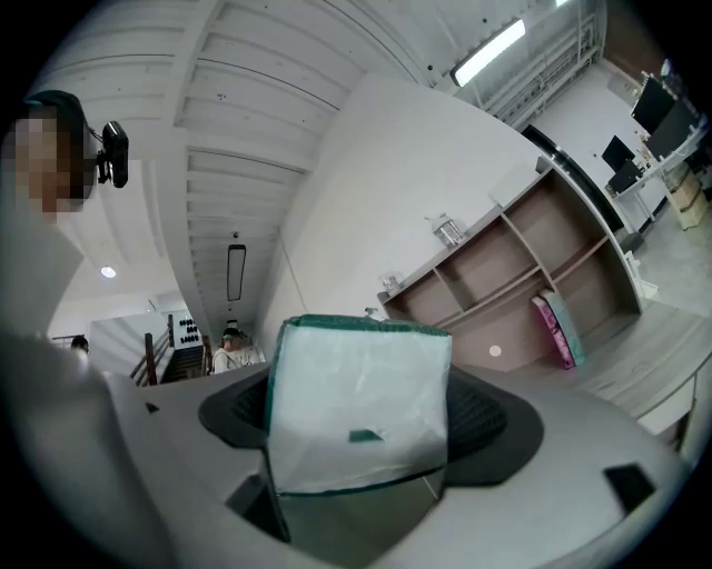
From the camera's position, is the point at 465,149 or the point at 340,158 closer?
the point at 465,149

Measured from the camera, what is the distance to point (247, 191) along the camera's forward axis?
1458mm

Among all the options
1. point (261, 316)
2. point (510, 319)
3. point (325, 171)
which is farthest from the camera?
point (261, 316)

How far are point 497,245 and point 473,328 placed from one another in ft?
1.175

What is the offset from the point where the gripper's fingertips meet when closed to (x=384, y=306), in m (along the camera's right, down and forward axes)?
(0.129, 0.060, 0.700)

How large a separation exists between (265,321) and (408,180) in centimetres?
349.8

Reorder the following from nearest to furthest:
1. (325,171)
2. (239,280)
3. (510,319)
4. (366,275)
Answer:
(510,319), (366,275), (325,171), (239,280)

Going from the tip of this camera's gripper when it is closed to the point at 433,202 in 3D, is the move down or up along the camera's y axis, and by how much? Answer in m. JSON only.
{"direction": "up", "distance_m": 0.431}

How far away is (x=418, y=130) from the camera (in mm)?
688

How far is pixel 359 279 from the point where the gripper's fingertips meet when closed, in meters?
0.999

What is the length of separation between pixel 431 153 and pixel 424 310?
2.574 ft

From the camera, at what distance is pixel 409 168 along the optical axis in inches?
30.15

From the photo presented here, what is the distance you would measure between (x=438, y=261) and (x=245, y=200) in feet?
6.495

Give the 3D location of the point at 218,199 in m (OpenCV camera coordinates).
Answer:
(-1.465, -0.872, 1.343)

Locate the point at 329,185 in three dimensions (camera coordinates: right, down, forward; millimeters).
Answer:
(-242, -809, 1261)

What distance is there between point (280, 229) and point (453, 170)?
210.5cm

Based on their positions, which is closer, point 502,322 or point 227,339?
point 502,322

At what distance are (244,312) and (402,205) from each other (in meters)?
4.172

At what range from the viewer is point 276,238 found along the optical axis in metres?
2.215

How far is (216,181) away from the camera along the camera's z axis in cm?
118.6

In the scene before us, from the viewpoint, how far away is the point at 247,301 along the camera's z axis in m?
3.212

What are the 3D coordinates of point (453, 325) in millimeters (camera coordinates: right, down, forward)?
(424, 190, 690)

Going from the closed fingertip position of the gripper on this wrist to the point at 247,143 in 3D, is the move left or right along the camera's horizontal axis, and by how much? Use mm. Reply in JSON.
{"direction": "left", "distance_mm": 850}

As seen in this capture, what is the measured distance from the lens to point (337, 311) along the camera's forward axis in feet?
4.286

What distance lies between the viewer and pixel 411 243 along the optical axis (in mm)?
817

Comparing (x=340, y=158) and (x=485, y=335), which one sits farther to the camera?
(x=340, y=158)

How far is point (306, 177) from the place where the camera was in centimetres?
153.2
